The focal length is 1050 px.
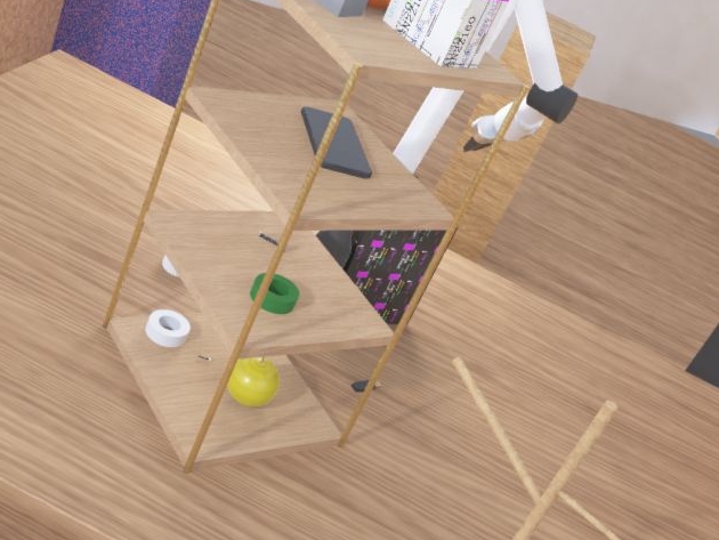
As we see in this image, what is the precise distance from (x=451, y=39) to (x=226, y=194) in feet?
2.82

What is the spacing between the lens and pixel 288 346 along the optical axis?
1.22 metres

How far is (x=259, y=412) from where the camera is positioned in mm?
1392

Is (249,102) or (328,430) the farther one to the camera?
(328,430)

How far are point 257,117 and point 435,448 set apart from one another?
55.4cm

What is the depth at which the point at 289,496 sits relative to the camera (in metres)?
1.31

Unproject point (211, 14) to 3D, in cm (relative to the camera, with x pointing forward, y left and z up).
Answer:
(120.0, 17.0, 29.3)

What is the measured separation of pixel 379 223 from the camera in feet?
3.83

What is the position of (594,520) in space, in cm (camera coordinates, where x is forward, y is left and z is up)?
(112.8, -25.3, -27.0)

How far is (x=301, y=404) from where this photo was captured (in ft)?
4.72

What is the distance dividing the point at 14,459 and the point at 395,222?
0.51 metres

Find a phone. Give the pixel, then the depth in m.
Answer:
(341, 146), 1.260 m

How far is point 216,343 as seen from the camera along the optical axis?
1478mm

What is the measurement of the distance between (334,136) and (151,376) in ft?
1.30

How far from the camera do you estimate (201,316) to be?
4.967 feet

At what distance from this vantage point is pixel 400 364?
163.7 cm

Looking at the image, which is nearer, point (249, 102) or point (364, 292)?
point (249, 102)
